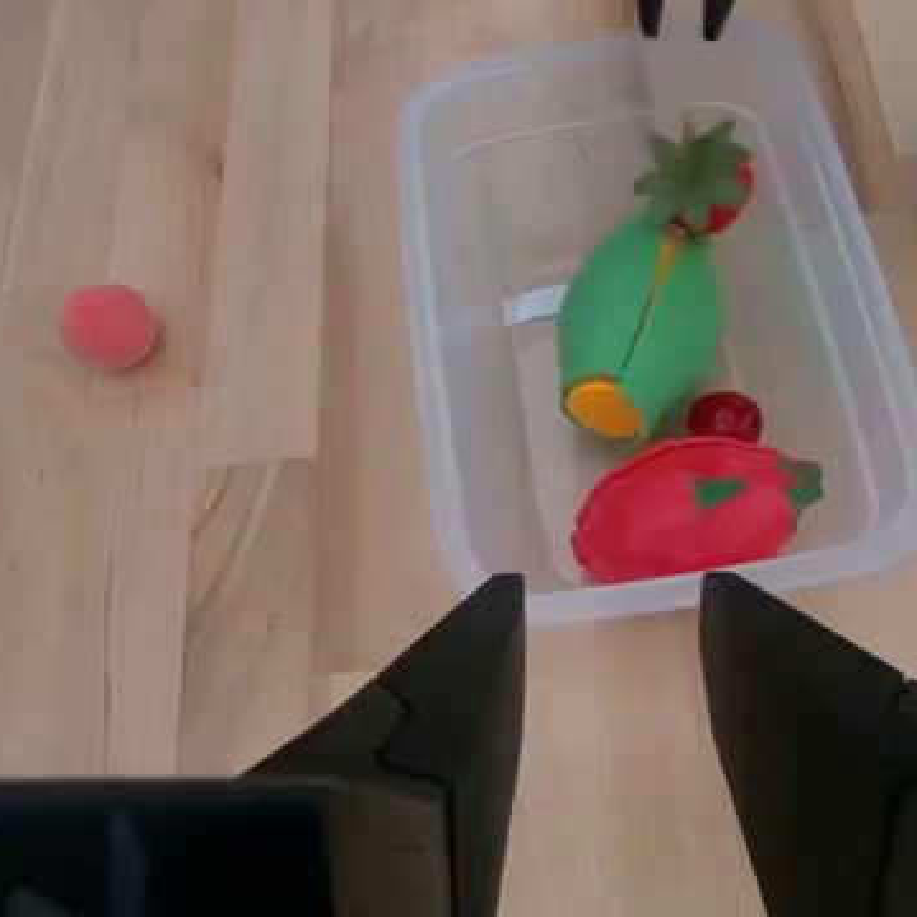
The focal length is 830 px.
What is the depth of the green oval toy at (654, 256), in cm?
26.7
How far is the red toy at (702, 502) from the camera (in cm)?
24.6
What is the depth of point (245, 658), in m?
0.278
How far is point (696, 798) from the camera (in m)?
0.253
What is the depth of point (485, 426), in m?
0.273
